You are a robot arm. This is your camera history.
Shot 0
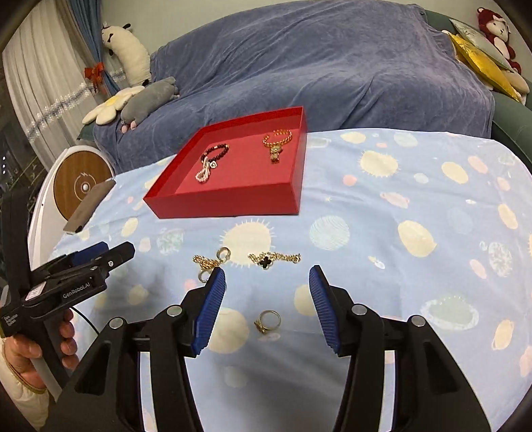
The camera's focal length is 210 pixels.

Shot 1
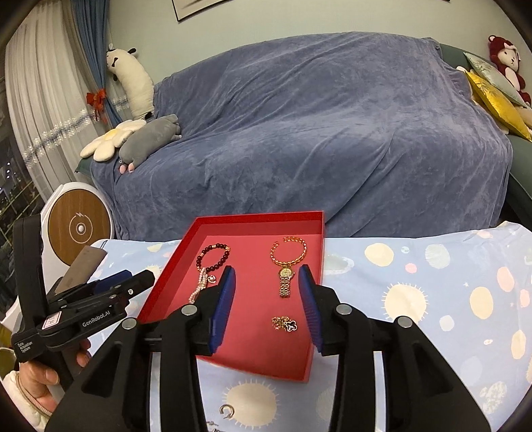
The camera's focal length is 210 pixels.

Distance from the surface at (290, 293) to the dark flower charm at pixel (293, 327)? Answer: About 5.1 centimetres
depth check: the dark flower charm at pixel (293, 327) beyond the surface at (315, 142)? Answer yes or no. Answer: No
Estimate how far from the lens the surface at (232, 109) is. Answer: About 102.2 centimetres
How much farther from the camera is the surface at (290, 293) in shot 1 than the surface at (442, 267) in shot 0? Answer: 12.0 centimetres
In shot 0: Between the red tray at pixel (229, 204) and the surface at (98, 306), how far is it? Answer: About 26.8 centimetres
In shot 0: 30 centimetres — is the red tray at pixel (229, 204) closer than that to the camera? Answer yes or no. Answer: Yes
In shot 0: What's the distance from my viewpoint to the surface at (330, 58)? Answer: About 80.0 centimetres
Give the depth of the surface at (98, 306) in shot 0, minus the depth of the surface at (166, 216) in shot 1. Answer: -72.7 centimetres
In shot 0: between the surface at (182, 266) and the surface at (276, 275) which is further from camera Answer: The surface at (182, 266)
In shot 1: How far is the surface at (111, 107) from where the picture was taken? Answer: About 117.6 centimetres
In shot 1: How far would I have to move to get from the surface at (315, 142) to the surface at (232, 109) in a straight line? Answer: About 59.6 centimetres
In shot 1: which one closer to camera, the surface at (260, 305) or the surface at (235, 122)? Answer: The surface at (260, 305)
